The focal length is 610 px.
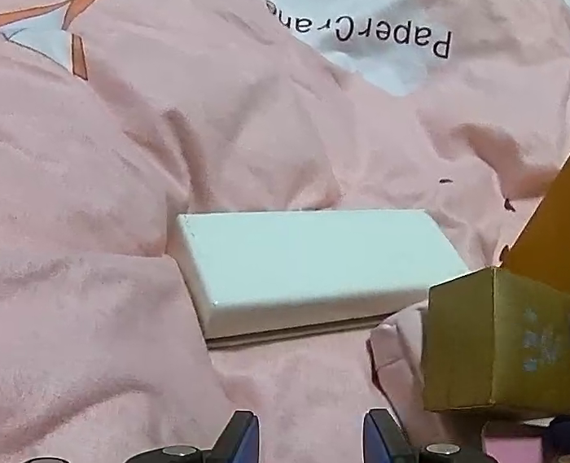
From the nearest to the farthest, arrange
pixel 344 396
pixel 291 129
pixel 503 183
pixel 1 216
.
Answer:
pixel 1 216 < pixel 344 396 < pixel 291 129 < pixel 503 183

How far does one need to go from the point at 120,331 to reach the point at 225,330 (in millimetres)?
76

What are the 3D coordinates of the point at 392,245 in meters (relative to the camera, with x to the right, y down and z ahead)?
(0.056, 0.007, 0.315)

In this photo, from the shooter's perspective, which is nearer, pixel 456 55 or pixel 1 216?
pixel 1 216

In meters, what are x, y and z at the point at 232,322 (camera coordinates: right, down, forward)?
(-0.023, 0.039, 0.257)

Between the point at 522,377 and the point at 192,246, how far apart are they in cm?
15.1

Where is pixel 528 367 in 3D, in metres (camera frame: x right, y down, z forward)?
(0.099, 0.054, 0.228)

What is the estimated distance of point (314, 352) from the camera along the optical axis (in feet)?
0.903

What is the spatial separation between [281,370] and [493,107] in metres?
0.316

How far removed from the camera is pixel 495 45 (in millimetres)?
497

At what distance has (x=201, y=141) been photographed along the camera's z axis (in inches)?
11.79

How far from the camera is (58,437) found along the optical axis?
0.145 m

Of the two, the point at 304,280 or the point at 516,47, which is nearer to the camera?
the point at 304,280

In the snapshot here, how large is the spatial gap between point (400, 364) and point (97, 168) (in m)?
0.161

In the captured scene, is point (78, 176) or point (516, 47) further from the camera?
point (516, 47)

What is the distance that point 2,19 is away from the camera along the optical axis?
31.8 centimetres

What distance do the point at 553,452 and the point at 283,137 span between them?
225 millimetres

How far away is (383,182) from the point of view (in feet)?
1.277

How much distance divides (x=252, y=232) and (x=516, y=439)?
153 millimetres

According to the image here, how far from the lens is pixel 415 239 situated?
12.77 inches

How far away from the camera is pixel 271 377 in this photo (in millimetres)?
259

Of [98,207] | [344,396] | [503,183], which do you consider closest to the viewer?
[98,207]

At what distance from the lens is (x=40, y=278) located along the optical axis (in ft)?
0.575
